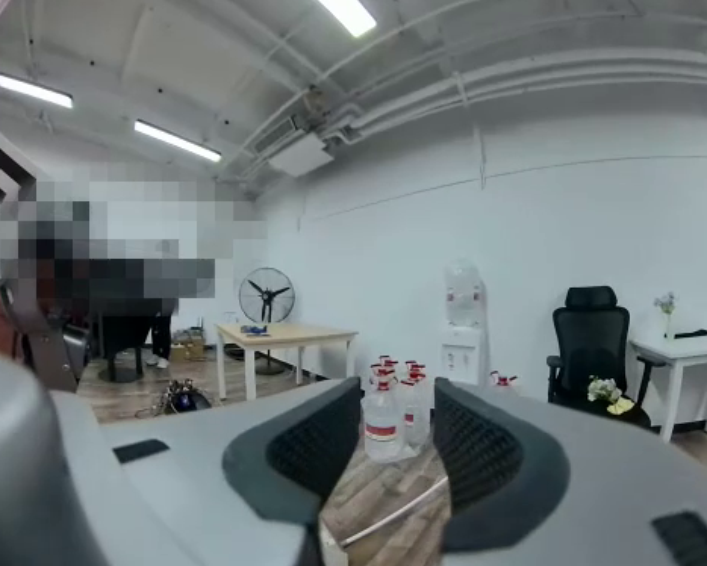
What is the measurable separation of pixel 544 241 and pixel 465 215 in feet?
2.24

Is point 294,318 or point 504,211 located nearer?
point 504,211

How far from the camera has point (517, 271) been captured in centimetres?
141.9

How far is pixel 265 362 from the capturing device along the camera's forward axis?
3.40 meters

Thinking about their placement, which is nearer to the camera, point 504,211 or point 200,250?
point 504,211

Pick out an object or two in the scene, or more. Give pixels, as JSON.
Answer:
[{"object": "dustpan", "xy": [388, 513]}]

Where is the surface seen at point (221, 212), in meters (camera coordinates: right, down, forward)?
(-2.505, -1.262, 4.023)

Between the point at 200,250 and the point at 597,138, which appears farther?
the point at 200,250

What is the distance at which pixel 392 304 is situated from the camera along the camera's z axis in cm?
213.9

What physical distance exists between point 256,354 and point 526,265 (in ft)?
12.97

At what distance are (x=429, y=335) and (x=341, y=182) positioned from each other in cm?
216.4

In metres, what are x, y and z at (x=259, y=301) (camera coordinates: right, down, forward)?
(-1.264, 0.259, 3.065)

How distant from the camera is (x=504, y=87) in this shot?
1.14m

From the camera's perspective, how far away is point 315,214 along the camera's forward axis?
3.09m

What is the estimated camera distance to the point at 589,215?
3.431 ft

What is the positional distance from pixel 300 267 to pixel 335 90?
7.376 feet

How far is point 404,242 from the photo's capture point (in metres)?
2.11

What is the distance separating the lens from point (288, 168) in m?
2.99
